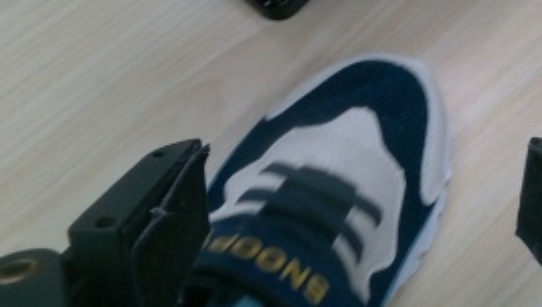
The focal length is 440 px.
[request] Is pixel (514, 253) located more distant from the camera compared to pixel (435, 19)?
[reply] No
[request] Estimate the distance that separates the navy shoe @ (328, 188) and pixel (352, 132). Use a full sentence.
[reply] The distance from the navy shoe @ (328, 188) to pixel (352, 132) is 3.3 centimetres.
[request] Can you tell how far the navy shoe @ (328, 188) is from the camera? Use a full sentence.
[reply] The navy shoe @ (328, 188) is at a depth of 17.5 centimetres.
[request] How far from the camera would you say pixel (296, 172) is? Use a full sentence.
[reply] Pixel (296, 172) lies at roughly 18.3 centimetres from the camera.
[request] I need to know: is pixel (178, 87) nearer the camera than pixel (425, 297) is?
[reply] No
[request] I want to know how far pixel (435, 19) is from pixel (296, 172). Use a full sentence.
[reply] The segment joining pixel (435, 19) and pixel (296, 172) has a length of 11.9 centimetres.
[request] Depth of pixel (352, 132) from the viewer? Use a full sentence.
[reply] From the lens, pixel (352, 132) is about 19.4 centimetres away.
